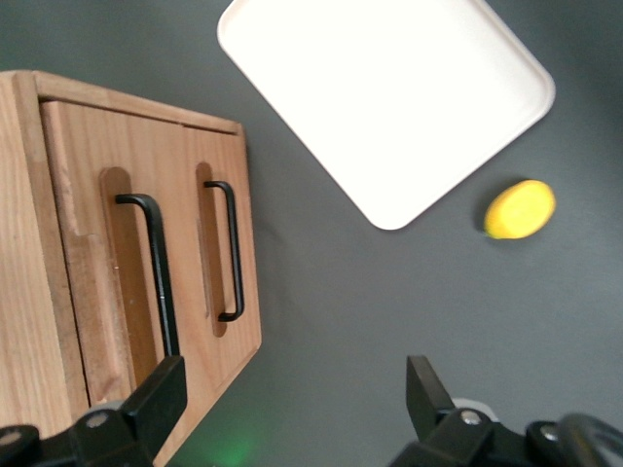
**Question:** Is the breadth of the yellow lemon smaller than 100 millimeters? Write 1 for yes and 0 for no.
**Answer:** 1

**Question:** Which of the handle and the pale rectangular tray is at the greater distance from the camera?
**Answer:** The pale rectangular tray

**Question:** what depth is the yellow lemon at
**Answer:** 441 millimeters

